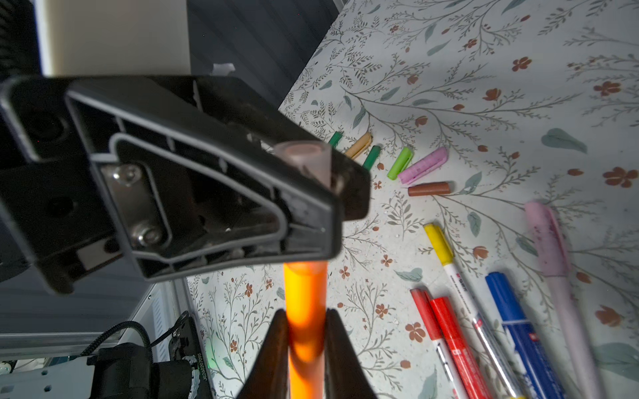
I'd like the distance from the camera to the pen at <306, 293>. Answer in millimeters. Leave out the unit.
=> 76
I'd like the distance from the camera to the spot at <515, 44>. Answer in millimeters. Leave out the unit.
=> 257
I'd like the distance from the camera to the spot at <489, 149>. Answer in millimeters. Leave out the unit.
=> 236
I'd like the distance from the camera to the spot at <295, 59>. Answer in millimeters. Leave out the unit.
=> 566
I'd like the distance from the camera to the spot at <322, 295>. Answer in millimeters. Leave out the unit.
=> 78
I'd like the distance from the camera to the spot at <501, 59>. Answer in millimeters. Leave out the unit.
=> 261
